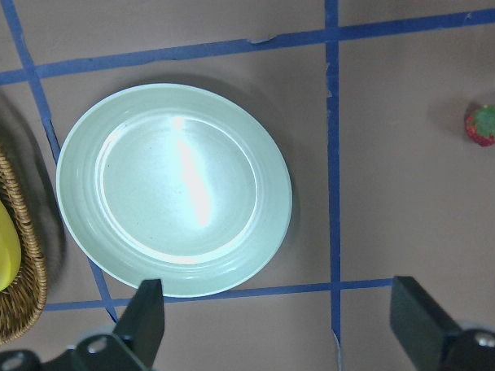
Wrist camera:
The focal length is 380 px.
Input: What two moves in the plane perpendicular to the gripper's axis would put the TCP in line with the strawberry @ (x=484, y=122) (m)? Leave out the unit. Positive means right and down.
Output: (0.163, -0.065)
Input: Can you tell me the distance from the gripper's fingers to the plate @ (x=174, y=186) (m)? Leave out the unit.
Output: 0.197
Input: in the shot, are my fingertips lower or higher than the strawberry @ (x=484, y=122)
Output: lower
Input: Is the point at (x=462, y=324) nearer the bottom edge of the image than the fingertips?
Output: yes
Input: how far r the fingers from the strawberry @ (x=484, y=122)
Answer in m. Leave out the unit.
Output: 0.230
